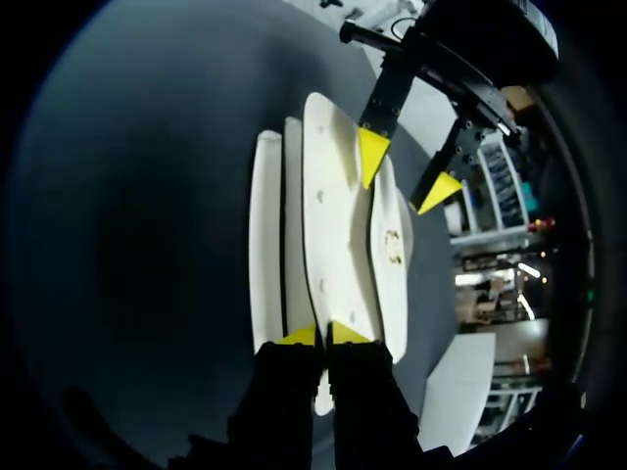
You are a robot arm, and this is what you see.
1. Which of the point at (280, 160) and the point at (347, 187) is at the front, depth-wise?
the point at (347, 187)
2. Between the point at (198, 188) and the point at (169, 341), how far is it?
about 9.8 centimeters
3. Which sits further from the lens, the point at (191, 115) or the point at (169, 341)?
the point at (191, 115)
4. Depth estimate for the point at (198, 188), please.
about 11.6 centimeters
